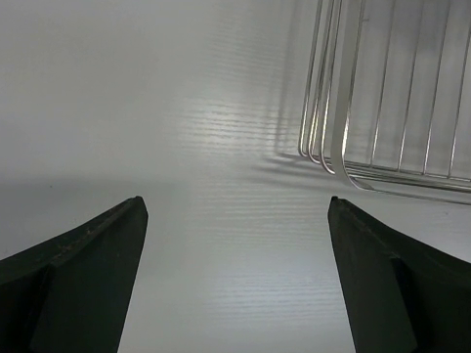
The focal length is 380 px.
TCP to the dish rack seen at column 430, row 102 along tool axis: 204 millimeters
